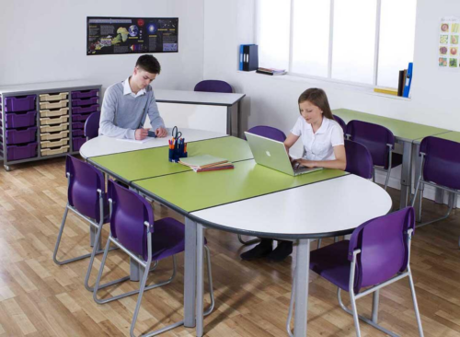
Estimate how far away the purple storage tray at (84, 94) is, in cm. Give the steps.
Opposite edges: (71, 95), (98, 93)
Real size ~ 29.7 cm
Size in the image = sqrt((98 - 71)**2 + (95 - 93)**2) = 27 px
Focal length ~ 600 px
Depth = focal length * real size / size in the image = 600 * 29.7 / 27 = 660.0 cm
